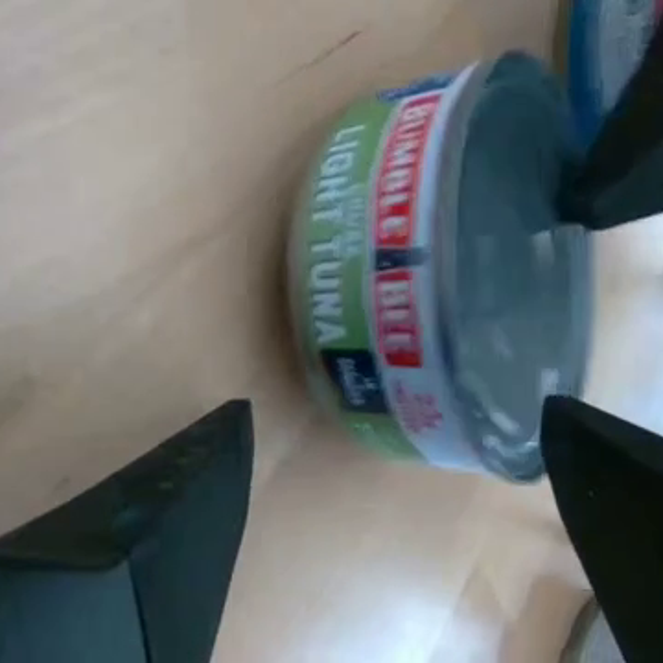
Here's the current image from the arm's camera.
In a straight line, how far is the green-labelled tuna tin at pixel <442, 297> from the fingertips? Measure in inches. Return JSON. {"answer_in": 1.0}
